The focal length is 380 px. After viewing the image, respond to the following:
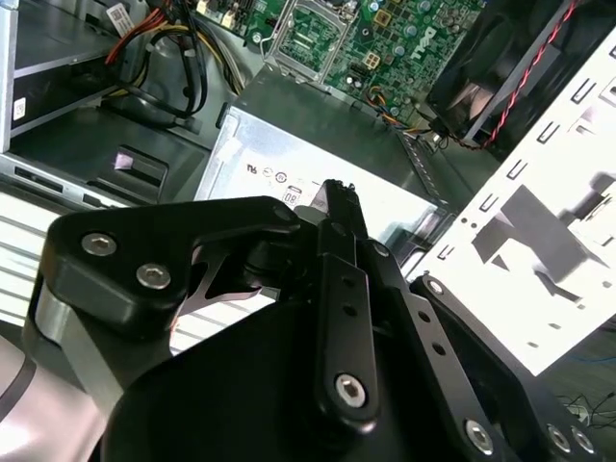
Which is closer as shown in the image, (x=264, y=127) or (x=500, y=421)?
(x=500, y=421)

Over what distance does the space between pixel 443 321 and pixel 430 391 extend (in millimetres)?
38

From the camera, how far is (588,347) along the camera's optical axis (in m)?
1.70

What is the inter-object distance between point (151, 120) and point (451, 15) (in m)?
0.27

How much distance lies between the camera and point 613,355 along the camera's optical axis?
1.72m

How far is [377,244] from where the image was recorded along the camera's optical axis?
12.4 centimetres

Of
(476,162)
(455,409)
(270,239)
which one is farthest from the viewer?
(476,162)

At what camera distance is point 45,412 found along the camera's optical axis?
15.50 inches

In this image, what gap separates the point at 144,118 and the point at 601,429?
2.68 meters

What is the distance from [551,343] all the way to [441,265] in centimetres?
39.7

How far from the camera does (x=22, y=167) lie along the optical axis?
212 millimetres

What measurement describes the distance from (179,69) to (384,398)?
0.34 metres

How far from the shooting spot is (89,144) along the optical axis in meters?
0.29

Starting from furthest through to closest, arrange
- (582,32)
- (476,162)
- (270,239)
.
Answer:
(476,162) > (582,32) > (270,239)

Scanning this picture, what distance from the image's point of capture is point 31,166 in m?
0.21

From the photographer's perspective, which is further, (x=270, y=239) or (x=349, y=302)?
(x=270, y=239)

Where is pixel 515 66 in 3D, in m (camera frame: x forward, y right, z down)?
(0.197, 0.109, -0.085)

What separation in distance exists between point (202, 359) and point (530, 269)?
1.525ft

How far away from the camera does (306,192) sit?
0.22 metres

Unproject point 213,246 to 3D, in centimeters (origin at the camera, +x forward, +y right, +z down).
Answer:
(9.4, -2.3, 0.4)

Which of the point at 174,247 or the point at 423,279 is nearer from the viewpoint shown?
the point at 174,247

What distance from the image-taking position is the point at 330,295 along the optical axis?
0.08m

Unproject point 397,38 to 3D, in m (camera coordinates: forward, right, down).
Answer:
(0.304, 0.072, -0.154)
